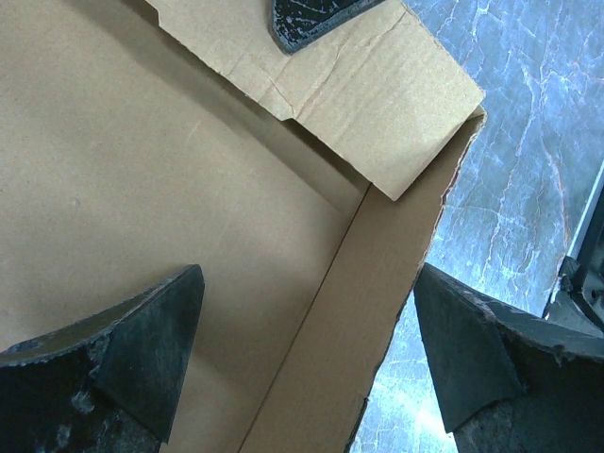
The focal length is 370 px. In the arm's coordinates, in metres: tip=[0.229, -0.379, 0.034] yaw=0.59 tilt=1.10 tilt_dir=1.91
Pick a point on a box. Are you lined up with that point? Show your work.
Box: pixel (143, 169)
Spot straight below the gripper: (281, 274)
Error right in the image ~ -0.061 m
Error up in the image ~ 0.041 m
Image right, in the arm's axes = (cos(yaw), sin(yaw)) = (cos(0.59), sin(0.59)) = (0.831, 0.556)
Image up, in the arm's axes = (-sin(yaw), cos(yaw)) = (-0.556, 0.831)
Move = error right * image right + error up * image up = -0.061 * (0.831, 0.556) + 0.041 * (-0.556, 0.831) = (-0.073, 0.000) m
New position = tip + move = (0.229, -0.379) + (-0.073, 0.000) = (0.156, -0.379) m
Length of the move = sqrt((-0.073)**2 + 0.000**2) = 0.073 m
Lined up (within 0.02 m)? 0.073 >= 0.02, so no
